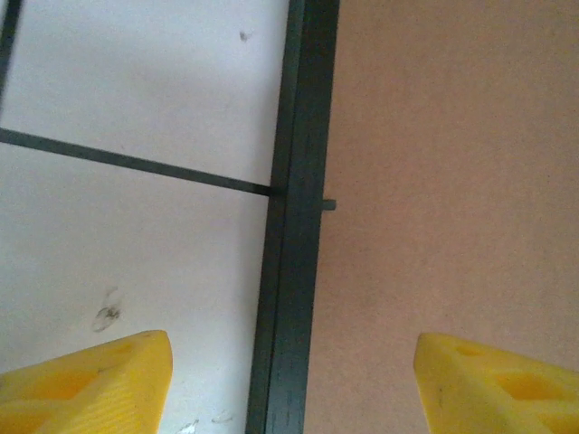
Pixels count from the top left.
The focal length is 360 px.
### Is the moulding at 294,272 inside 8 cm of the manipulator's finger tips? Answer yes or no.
yes

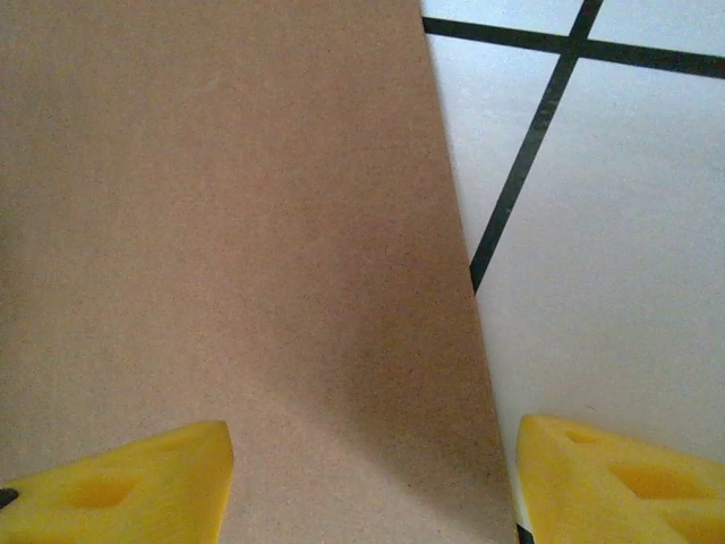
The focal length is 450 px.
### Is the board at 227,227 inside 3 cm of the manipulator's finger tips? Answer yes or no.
no

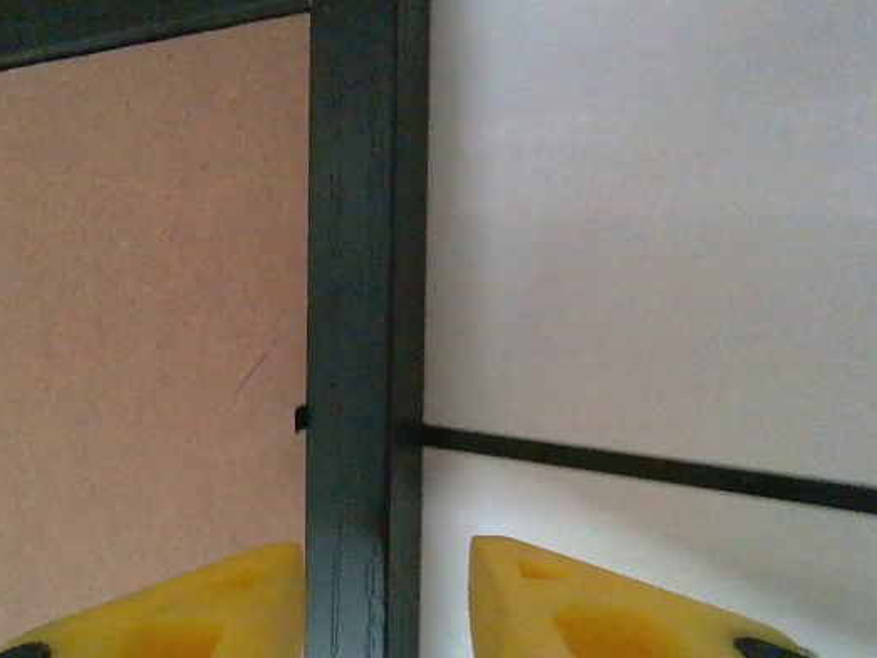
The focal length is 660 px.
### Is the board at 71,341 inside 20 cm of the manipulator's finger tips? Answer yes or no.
yes

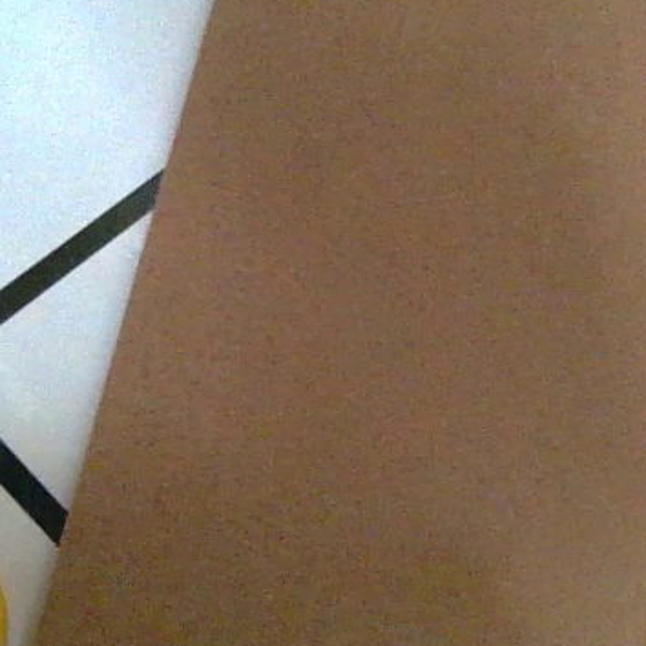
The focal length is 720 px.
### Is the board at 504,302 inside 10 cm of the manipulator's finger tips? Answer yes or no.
yes

